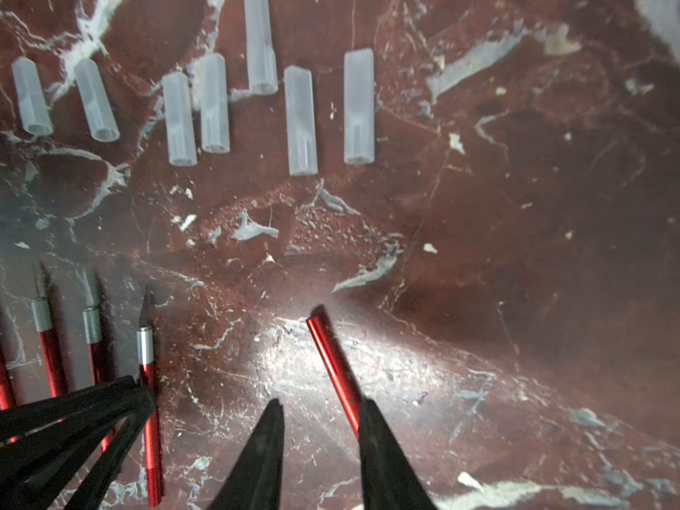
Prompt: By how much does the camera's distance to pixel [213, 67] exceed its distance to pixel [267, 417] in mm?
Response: Something like 44 mm.

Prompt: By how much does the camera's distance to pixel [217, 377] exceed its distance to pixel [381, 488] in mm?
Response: Something like 95 mm.

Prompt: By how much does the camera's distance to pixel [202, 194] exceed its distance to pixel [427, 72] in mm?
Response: Something like 31 mm.

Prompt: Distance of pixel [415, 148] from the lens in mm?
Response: It's roughly 121 mm from the lens.

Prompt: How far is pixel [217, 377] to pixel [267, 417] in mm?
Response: Straight line: 94 mm.

